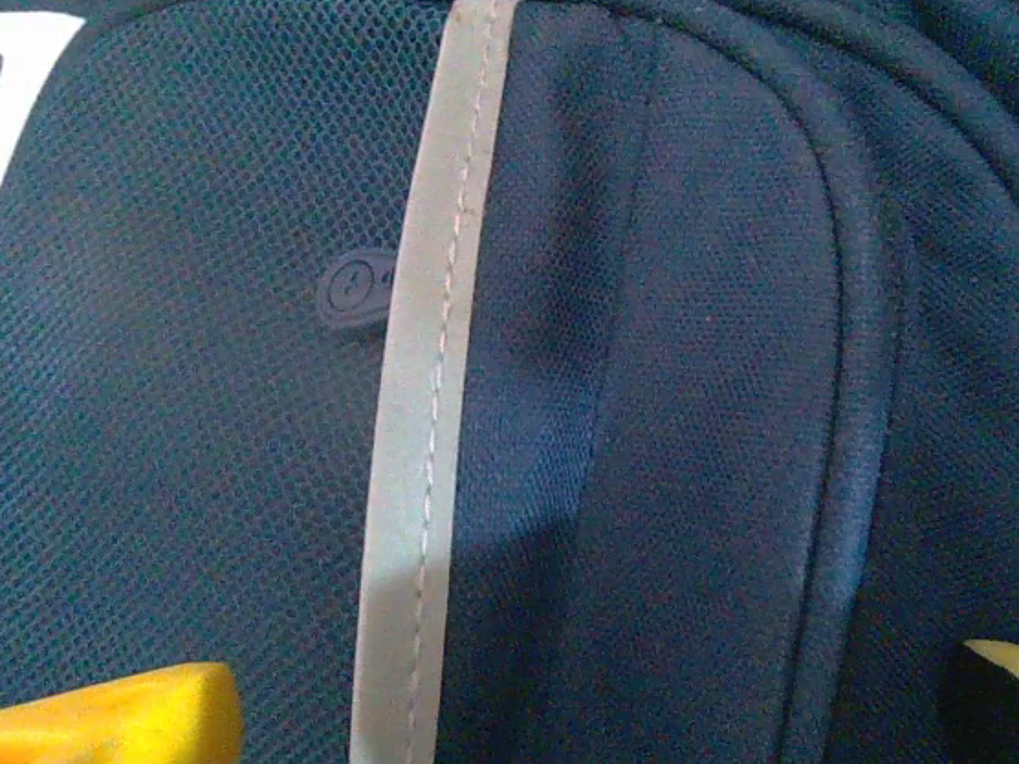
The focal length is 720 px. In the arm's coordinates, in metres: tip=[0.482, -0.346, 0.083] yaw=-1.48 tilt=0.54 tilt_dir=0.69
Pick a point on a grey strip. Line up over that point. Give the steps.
Grey strip: pixel (416, 425)
Where the gripper would land: (589, 678)
Error right in the image ≈ -0.016 m
Error up in the image ≈ 0.034 m
Image right, in the arm's axes = (cos(yaw), sin(yaw)) = (cos(-1.48), sin(-1.48)) = (0.091, -0.996)
Image up, in the arm's axes = (-sin(yaw), cos(yaw)) = (0.996, 0.091)
Move = error right × image right + error up × image up = -0.016 × (0.091, -0.996) + 0.034 × (0.996, 0.091) = (0.032, 0.019) m
Goal = tip + move = (0.482, -0.346) + (0.032, 0.019) = (0.514, -0.327) m
Length of the move = √(0.032² + 0.019²) = 0.037 m
Lined up to begin with (within 0.02 m)? 0.037 ≥ 0.02, so no
